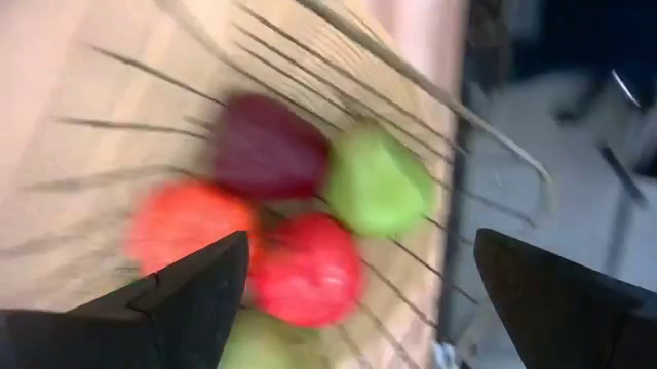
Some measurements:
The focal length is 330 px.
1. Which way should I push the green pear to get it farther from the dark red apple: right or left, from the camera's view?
Right.
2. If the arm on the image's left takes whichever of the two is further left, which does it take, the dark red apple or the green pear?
The dark red apple.
